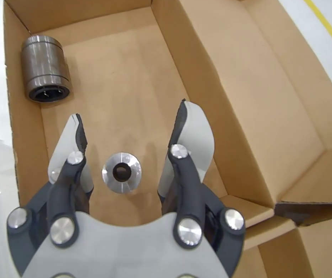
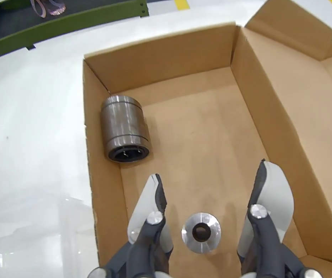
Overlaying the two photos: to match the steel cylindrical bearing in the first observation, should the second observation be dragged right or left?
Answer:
Left
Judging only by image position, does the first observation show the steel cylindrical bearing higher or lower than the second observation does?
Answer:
Higher
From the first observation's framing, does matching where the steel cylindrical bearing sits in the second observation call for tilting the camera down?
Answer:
No
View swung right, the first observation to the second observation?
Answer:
No
